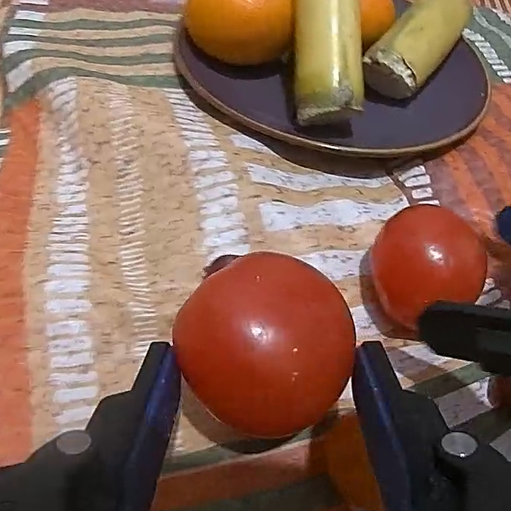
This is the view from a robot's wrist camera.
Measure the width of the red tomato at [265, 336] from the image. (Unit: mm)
about 43 mm
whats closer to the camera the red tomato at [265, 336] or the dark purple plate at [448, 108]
the red tomato
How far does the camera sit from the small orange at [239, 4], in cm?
about 22.4 cm
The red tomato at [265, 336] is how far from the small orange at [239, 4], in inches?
about 7.4 in
